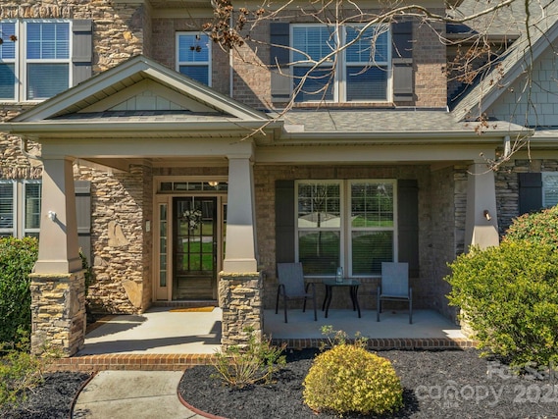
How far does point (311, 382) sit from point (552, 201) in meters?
5.79

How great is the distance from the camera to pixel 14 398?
158 inches

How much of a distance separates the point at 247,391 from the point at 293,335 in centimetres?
173

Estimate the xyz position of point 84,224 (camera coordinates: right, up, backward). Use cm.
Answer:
(-369, -28, -783)

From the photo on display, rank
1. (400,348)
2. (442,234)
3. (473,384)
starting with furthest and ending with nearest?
(442,234), (400,348), (473,384)

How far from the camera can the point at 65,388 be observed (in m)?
4.91

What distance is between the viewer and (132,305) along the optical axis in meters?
7.85

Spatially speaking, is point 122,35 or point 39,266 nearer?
point 39,266

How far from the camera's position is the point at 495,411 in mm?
4345

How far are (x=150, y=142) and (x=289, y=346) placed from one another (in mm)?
3515

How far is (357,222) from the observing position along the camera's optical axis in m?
8.28

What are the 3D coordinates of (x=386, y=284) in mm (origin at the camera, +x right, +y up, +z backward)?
(2009, -1389, -7733)

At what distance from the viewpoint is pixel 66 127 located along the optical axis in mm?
5407

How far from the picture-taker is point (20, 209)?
311 inches

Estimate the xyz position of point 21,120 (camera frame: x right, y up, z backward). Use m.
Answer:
(-3.41, 1.18, -5.43)

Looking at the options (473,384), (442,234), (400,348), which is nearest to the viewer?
(473,384)

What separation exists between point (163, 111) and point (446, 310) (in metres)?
5.76

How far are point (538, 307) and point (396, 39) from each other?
5465 millimetres

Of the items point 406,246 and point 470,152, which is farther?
point 406,246

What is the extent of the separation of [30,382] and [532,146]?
317 inches

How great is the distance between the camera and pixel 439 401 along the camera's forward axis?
178 inches

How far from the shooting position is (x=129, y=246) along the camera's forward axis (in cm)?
786

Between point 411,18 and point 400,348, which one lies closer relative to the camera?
point 400,348
